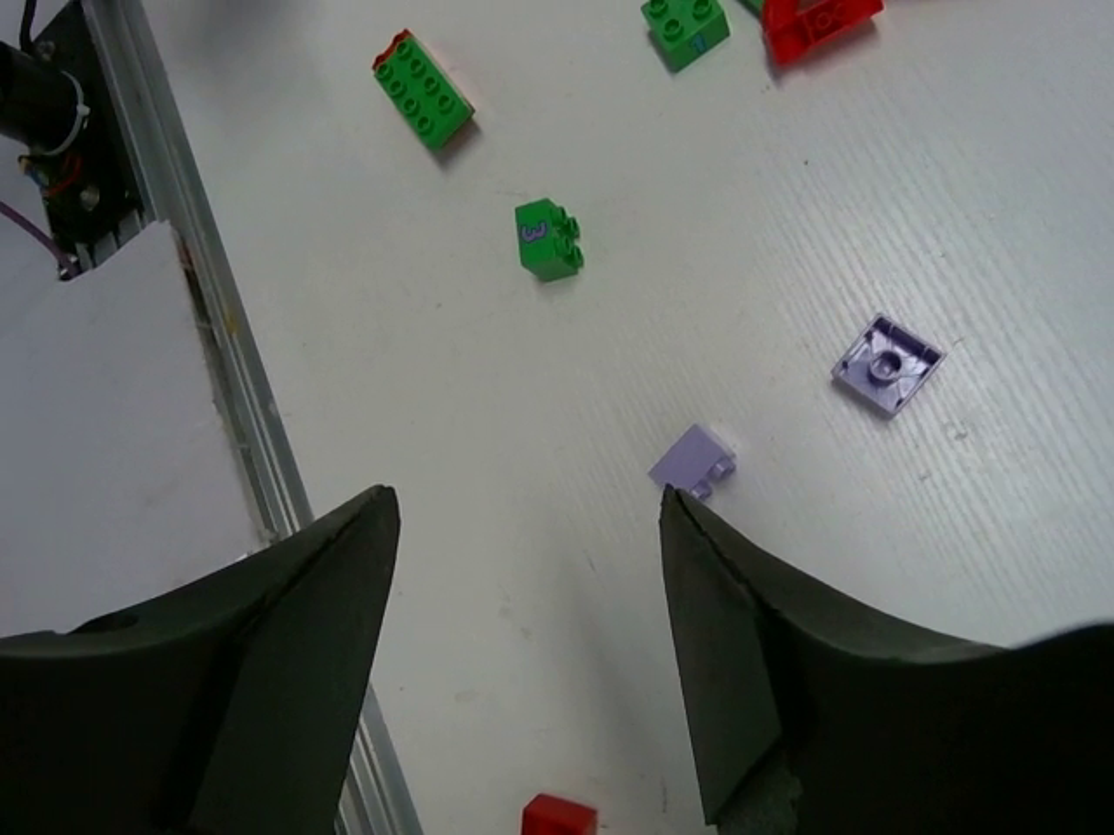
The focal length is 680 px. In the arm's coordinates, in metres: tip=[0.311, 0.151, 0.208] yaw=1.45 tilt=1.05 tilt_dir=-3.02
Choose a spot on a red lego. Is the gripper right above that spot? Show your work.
Red lego: pixel (791, 30)
Going straight down, the gripper lands at: (697, 505)
Offset right in the image ≈ 0.051 m
Offset up in the image ≈ 0.219 m
Image right, in the arm's axes = (cos(yaw), sin(yaw)) = (cos(1.45), sin(1.45)) = (0.121, 0.993)
Image up, in the arm's axes = (-sin(yaw), cos(yaw)) = (-0.993, 0.121)
Move = offset right × image right + offset up × image up = 0.051 × (0.121, 0.993) + 0.219 × (-0.993, 0.121) = (-0.211, 0.077) m
Target = tip + move = (0.311, 0.151) + (-0.211, 0.077) = (0.100, 0.228) m
Length of the move = √((-0.211)² + 0.077²) = 0.225 m
Lined up (within 0.02 m)? 0.225 ≥ 0.02, so no
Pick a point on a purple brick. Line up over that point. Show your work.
Purple brick: pixel (698, 460)
Going straight down, the gripper lands at: (697, 505)
Offset right in the image ≈ 0.007 m
Offset up in the image ≈ 0.020 m
Image right, in the arm's axes = (cos(yaw), sin(yaw)) = (cos(1.45), sin(1.45)) = (0.121, 0.993)
Image up, in the arm's axes = (-sin(yaw), cos(yaw)) = (-0.993, 0.121)
Move = offset right × image right + offset up × image up = 0.007 × (0.121, 0.993) + 0.020 × (-0.993, 0.121) = (-0.019, 0.009) m
Target = tip + move = (0.311, 0.151) + (-0.019, 0.009) = (0.292, 0.160) m
Length of the move = √((-0.019)² + 0.009²) = 0.021 m
Lined up before the move (within 0.02 m)? 0.021 ≥ 0.02, so no
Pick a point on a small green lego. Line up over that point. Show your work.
Small green lego: pixel (550, 253)
Going straight down, the gripper lands at: (697, 505)
Offset right in the image ≈ -0.064 m
Offset up in the image ≈ 0.123 m
Image right, in the arm's axes = (cos(yaw), sin(yaw)) = (cos(1.45), sin(1.45)) = (0.121, 0.993)
Image up, in the arm's axes = (-sin(yaw), cos(yaw)) = (-0.993, 0.121)
Move = offset right × image right + offset up × image up = -0.064 × (0.121, 0.993) + 0.123 × (-0.993, 0.121) = (-0.130, -0.049) m
Target = tip + move = (0.311, 0.151) + (-0.130, -0.049) = (0.181, 0.102) m
Length of the move = √((-0.130)² + (-0.049)²) = 0.139 m
Lined up before the move (within 0.02 m)? 0.139 ≥ 0.02, so no
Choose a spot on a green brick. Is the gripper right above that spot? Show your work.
Green brick: pixel (420, 87)
Going straight down, the gripper lands at: (697, 505)
Offset right in the image ≈ -0.146 m
Offset up in the image ≈ 0.231 m
Image right, in the arm's axes = (cos(yaw), sin(yaw)) = (cos(1.45), sin(1.45)) = (0.121, 0.993)
Image up, in the arm's axes = (-sin(yaw), cos(yaw)) = (-0.993, 0.121)
Move = offset right × image right + offset up × image up = -0.146 × (0.121, 0.993) + 0.231 × (-0.993, 0.121) = (-0.247, -0.117) m
Target = tip + move = (0.311, 0.151) + (-0.247, -0.117) = (0.064, 0.034) m
Length of the move = √((-0.247)² + (-0.117)²) = 0.273 m
Lined up (within 0.02 m)? 0.273 ≥ 0.02, so no
